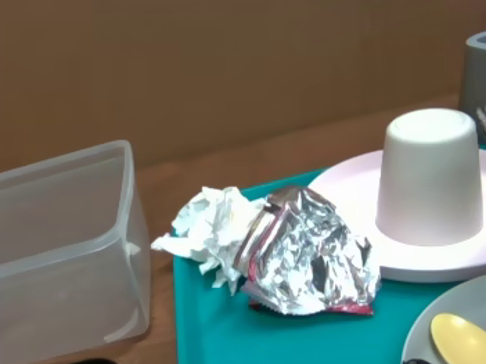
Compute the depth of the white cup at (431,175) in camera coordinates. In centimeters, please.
Somewhere near 31.1 centimeters.

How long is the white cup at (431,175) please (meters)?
0.101 meters or so.

